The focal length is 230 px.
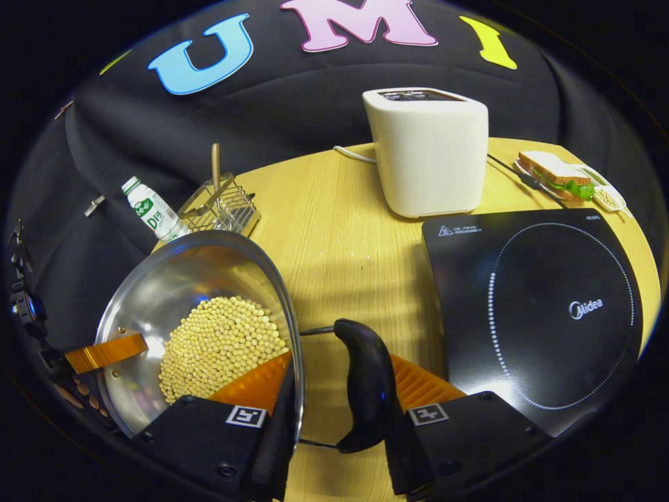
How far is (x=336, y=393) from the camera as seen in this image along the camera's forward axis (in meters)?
0.162

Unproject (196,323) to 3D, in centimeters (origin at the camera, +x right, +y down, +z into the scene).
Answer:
(-15.4, 9.0, 20.3)

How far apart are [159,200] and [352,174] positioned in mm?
376

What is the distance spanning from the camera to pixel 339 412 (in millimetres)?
147

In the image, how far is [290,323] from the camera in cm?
10.7

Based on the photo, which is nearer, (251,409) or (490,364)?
(251,409)

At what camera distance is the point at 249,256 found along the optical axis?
15.4 centimetres

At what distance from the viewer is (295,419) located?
0.210 ft

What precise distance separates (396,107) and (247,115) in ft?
1.691

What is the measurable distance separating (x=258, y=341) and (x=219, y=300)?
0.076 meters

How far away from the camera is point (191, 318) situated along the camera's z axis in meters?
0.210

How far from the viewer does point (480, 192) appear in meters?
0.230

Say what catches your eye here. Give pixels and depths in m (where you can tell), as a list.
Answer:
- plate (609, 198)
- black induction cooktop (550, 307)
- white toaster (427, 153): 0.193 m
- pot (186, 286): 0.210 m

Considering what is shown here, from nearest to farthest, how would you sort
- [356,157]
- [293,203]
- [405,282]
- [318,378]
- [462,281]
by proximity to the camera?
[462,281] → [318,378] → [405,282] → [293,203] → [356,157]

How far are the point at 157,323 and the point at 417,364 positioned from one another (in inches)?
11.29

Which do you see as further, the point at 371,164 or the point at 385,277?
the point at 371,164

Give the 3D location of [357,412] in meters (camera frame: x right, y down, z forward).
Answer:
(0.009, 0.074, 0.068)

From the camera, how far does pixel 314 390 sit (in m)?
0.169
